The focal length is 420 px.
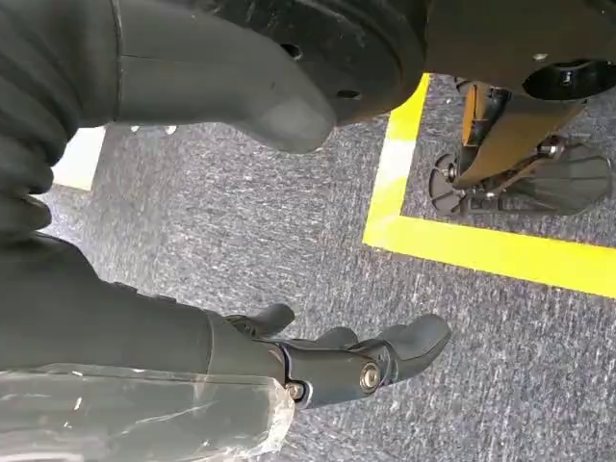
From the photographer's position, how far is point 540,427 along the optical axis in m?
0.49

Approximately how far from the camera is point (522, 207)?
1.726 ft

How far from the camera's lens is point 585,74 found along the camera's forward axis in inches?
8.43

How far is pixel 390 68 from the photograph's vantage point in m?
0.13

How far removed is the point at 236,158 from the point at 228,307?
314 millimetres

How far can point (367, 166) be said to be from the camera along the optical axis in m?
0.70

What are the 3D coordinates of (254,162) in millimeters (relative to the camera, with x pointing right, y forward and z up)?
(-108, 868, 142)

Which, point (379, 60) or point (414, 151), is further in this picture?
point (414, 151)

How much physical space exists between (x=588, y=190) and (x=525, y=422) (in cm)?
29.8

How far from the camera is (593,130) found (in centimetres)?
48.9

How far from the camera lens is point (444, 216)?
60.1cm

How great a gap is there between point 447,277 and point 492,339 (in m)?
0.10

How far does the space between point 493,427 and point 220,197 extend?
2.199 ft

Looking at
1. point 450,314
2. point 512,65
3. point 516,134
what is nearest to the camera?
point 512,65

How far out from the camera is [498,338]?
1.744 feet

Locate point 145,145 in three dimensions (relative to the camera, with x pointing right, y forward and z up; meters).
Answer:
(-0.425, 1.129, 0.225)

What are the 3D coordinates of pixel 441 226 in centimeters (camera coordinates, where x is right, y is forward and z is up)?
(19.6, 60.1, 0.6)

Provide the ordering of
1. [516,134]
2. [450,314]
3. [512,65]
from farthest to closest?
[450,314] > [516,134] > [512,65]

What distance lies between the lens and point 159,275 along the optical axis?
1.02m

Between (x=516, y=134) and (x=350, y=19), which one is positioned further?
(x=516, y=134)

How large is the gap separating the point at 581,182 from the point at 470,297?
20.3cm

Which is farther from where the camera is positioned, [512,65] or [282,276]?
[282,276]

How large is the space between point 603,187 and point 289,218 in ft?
1.65
